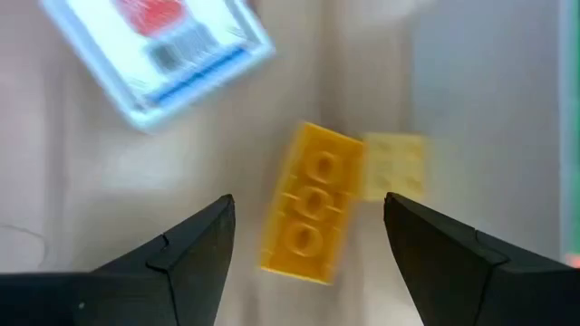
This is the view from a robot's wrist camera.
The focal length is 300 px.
For the white card to get to the orange block at (309, 203), it must be dragged across the image to the right.
The yellow block at (395, 165) sits, compared with the white card, to the right in the photo.
Toward the orange block at (309, 203), the white card must move in the image in this vertical direction: down.
